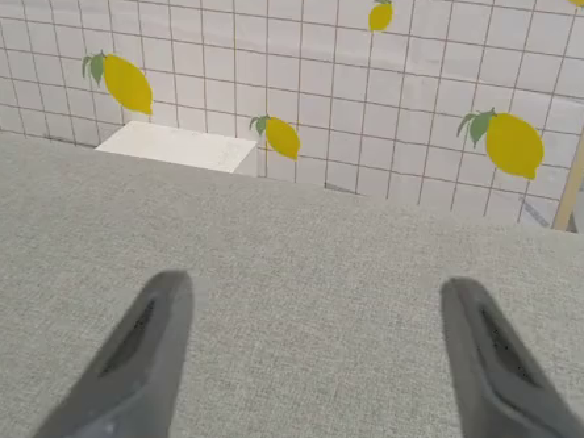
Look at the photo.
more distant of the surface at (279, 261) / the surface at (354, 100) = surface at (354, 100)
